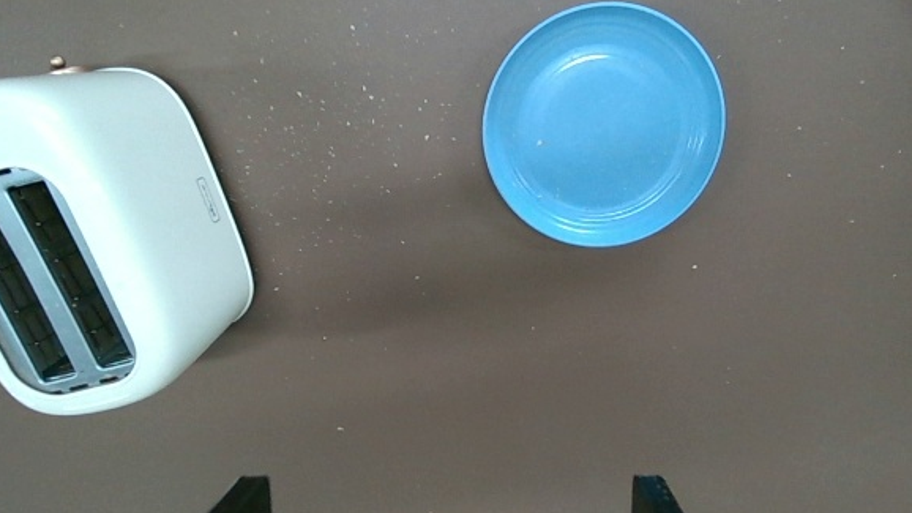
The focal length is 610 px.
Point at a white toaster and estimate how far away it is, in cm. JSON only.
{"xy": [93, 234], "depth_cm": 37.3}
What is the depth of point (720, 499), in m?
0.65
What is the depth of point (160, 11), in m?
0.48
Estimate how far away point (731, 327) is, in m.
0.58
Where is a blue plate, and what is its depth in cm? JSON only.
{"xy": [605, 120], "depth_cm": 51.2}
